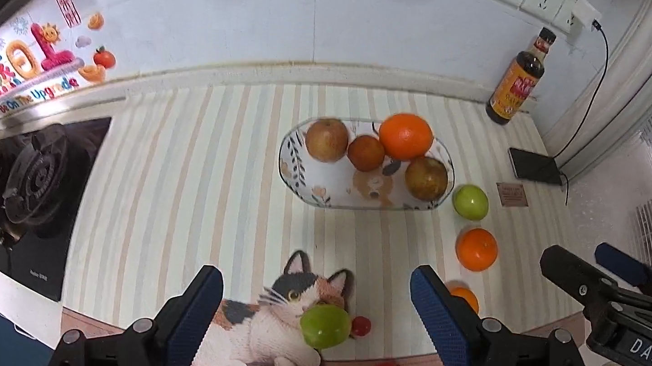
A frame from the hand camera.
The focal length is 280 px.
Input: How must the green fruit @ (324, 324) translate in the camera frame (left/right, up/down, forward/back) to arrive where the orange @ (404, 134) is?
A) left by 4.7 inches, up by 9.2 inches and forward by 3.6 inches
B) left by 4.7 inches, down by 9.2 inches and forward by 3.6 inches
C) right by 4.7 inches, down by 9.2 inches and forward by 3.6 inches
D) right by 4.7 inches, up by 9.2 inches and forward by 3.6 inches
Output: D
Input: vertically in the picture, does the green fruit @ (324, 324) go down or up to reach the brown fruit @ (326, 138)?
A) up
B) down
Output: A
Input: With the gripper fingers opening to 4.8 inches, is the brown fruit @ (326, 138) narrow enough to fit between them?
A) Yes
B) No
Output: A
